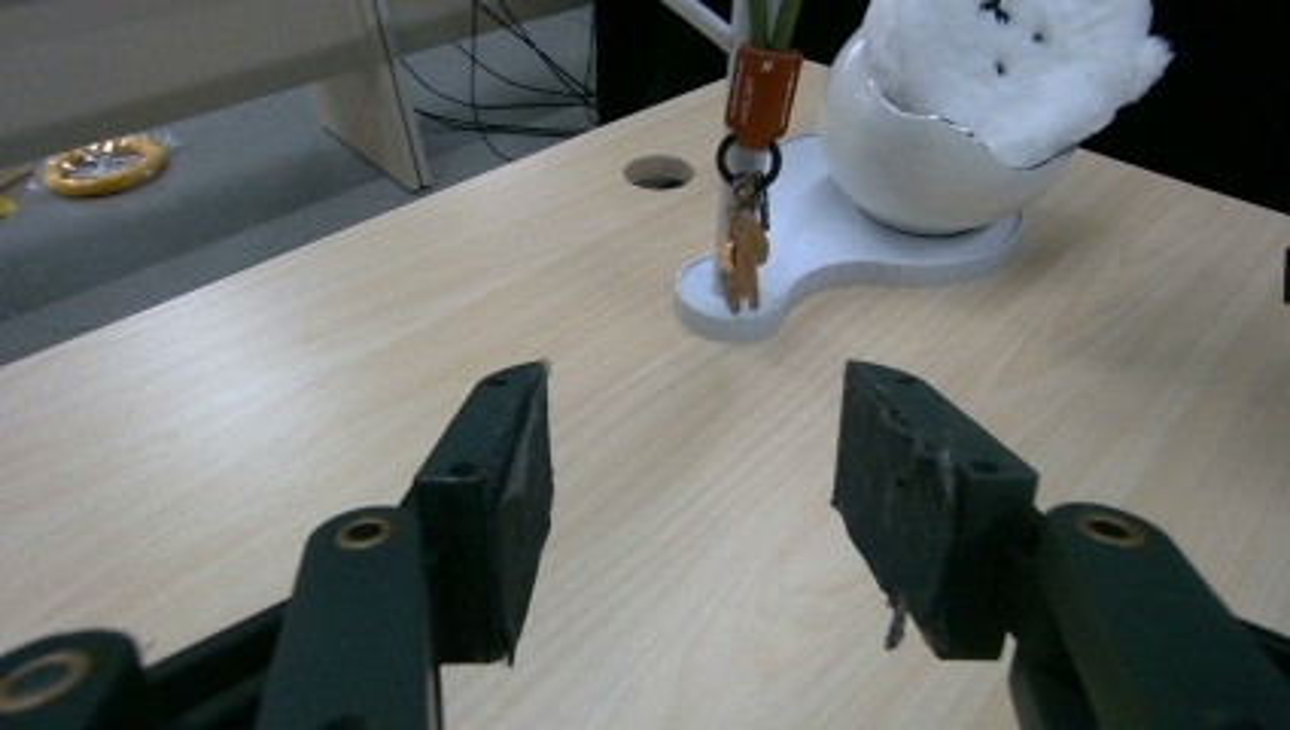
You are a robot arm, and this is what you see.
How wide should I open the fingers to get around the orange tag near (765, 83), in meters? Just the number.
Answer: 0.022
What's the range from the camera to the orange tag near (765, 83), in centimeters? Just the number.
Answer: 24.8
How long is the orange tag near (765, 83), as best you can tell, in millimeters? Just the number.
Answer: 35
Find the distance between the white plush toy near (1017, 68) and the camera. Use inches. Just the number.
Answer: 12.9
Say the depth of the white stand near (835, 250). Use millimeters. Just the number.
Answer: 364
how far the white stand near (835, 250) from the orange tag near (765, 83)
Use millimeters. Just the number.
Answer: 138
